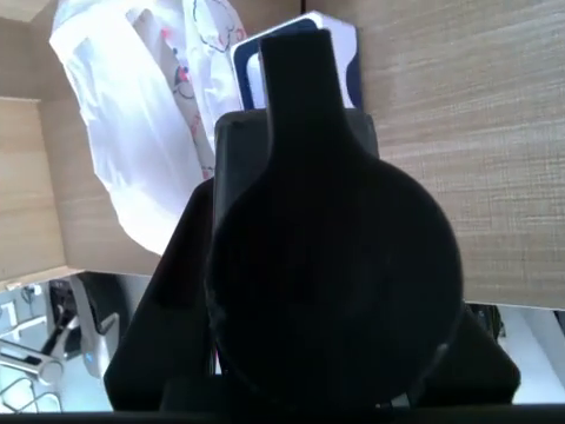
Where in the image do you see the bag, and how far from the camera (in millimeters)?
(126, 106), 463 millimeters

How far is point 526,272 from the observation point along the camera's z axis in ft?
0.95

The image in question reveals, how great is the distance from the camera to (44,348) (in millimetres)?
1704

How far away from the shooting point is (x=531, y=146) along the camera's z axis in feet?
0.93

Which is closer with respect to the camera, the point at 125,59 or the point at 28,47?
the point at 125,59

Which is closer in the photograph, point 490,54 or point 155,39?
point 490,54

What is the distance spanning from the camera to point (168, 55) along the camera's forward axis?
440 mm

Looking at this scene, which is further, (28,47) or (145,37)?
(28,47)

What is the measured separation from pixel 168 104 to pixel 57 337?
1712 millimetres

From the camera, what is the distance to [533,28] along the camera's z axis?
27.4 cm

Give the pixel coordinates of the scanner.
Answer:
[336,42]

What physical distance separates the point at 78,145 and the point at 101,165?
0.20m

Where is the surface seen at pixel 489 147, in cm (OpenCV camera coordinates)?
(15.1, -4.7, 29.6)

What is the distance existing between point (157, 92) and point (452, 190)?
0.34m

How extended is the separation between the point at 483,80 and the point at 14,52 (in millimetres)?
724

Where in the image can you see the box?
(239,148)

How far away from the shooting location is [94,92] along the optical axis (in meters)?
0.46

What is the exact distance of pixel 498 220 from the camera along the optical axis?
0.30m

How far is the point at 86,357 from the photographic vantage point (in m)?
1.67

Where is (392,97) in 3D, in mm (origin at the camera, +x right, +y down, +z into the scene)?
(91, -96, 330)
